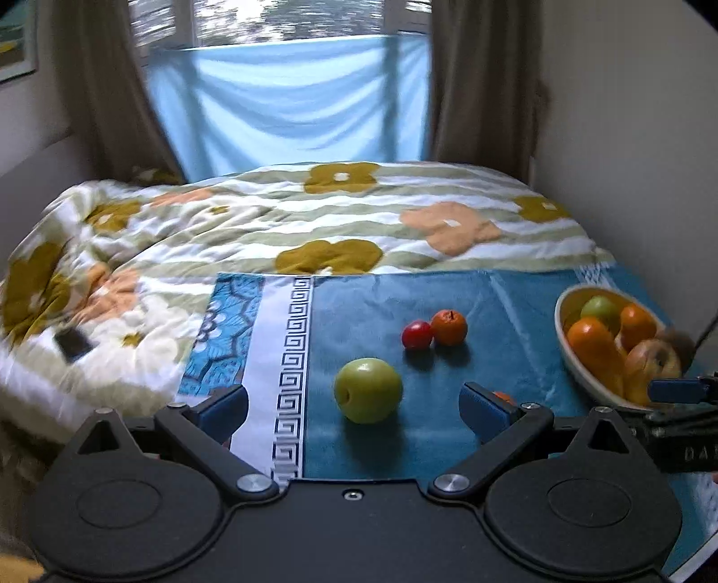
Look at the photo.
If you use the green apple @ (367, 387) as a reference, is the green fruit @ (599, 306) on the left or the right in the photo?
Right

Given a maximum jaw aperture of 70 mm, is the green apple too wide to be grasped between the jaws?
No

